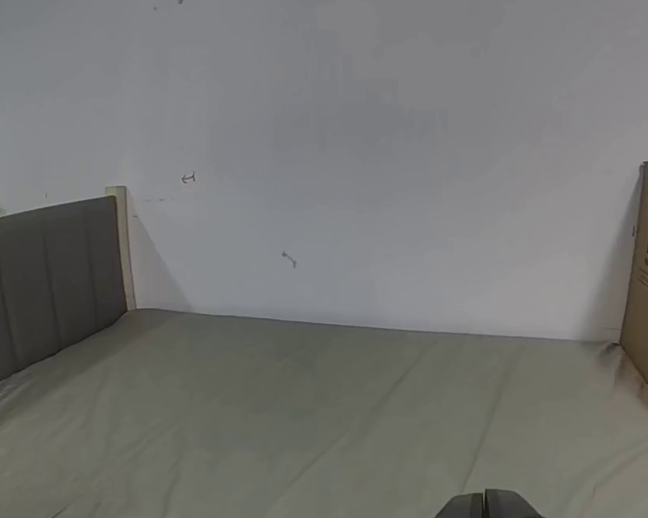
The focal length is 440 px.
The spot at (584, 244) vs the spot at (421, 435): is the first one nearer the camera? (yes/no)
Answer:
no
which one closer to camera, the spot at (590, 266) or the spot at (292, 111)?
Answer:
spot at (590, 266)
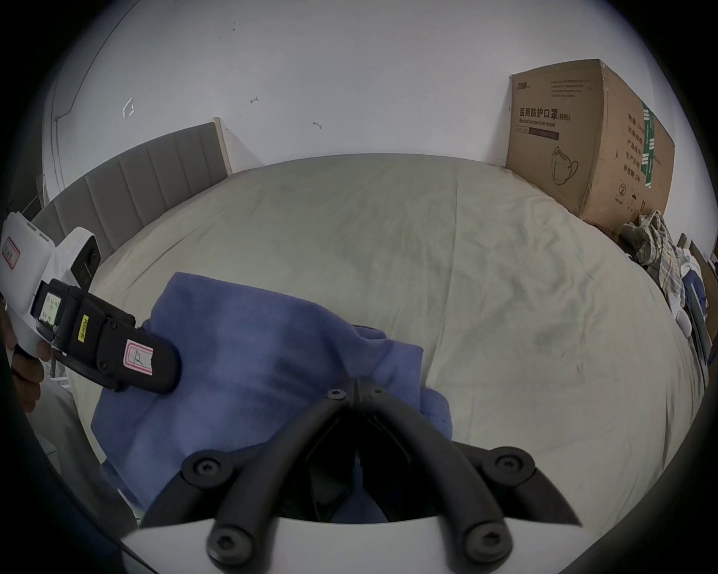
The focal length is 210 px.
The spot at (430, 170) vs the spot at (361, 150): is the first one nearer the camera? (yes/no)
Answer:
yes
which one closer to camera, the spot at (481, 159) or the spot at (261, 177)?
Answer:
spot at (261, 177)
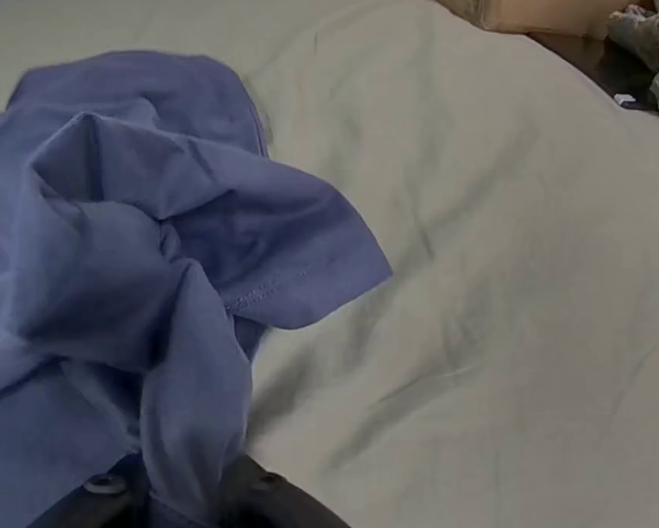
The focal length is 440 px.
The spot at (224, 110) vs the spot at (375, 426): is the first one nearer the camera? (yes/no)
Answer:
no
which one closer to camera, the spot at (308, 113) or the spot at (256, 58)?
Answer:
spot at (308, 113)
